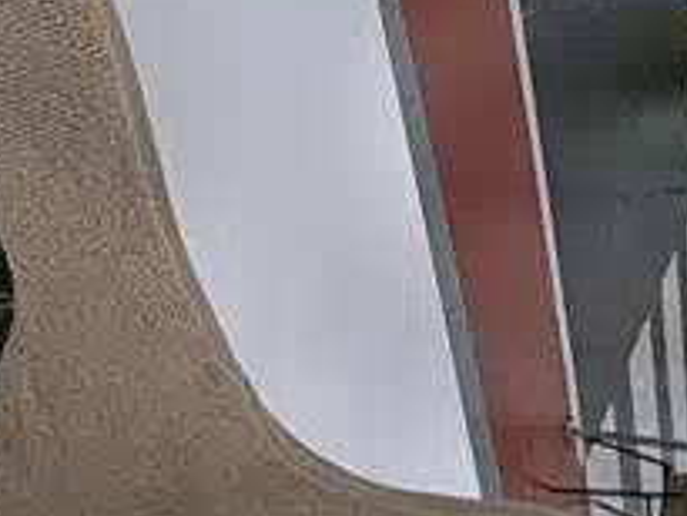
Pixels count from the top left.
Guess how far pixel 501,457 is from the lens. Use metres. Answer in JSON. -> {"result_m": 2.79}
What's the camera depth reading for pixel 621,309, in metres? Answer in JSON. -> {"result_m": 4.35}
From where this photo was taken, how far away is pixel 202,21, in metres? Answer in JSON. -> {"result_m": 0.30}
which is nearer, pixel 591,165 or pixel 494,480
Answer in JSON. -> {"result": "pixel 494,480"}
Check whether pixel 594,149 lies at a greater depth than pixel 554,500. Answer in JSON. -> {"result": true}
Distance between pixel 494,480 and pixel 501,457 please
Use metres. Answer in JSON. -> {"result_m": 0.10}
